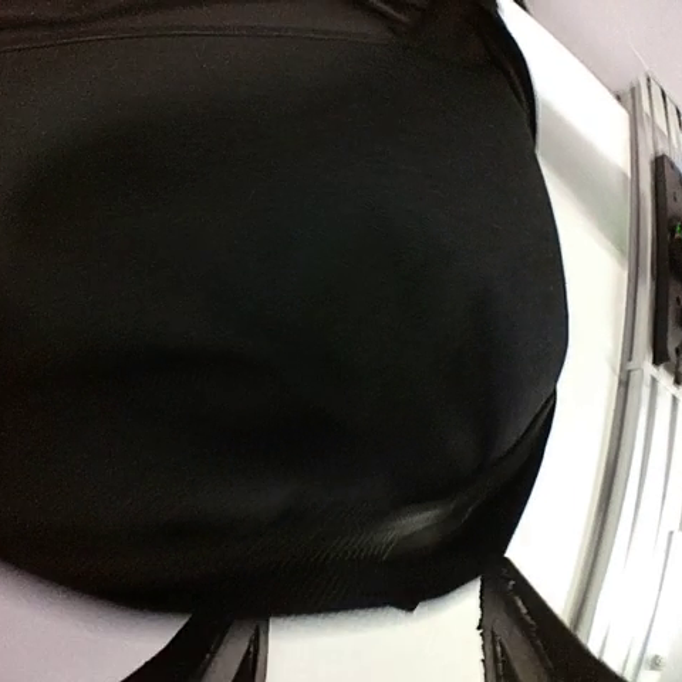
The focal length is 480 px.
Is the bag at pixel (132, 408) positioned to the left or right of the gripper in this frame?

left

how much further does the gripper need to advance to be level with the bag at pixel (132, 408)

3.4 cm

